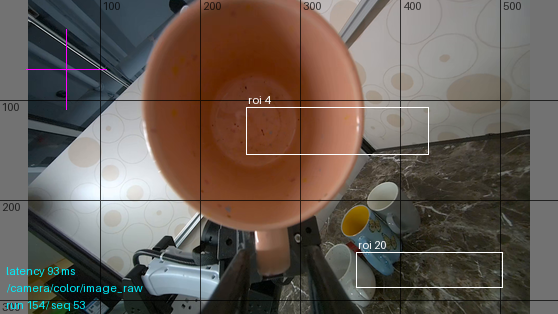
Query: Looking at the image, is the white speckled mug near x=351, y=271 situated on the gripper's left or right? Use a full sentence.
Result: To center on the white speckled mug near x=351, y=271, the arm must translate right.
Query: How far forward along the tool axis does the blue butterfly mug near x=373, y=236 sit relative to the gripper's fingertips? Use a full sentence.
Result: Moving straight along its axis, the tool tip reaches the level of the blue butterfly mug near x=373, y=236 after 20.8 cm.
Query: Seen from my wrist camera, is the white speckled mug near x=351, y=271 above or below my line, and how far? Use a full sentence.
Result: In the wrist camera image, the vertical offset of the white speckled mug near x=351, y=271 from the gripper's pointing line is 29.2 cm down.
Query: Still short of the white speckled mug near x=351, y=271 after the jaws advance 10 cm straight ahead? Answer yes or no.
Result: Yes
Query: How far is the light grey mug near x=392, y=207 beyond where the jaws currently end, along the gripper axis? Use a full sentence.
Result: The light grey mug near x=392, y=207 lies ahead of the gripper tips, along the gripper axis, by 23.4 cm.
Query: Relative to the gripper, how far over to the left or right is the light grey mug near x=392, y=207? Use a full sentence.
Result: Lining my fingers up with the light grey mug near x=392, y=207 takes a sideways move of 25.5 cm right.
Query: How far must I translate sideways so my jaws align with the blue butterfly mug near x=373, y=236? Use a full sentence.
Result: Measured sideways from the fingers, the position of the blue butterfly mug near x=373, y=236 is 21.3 cm right.
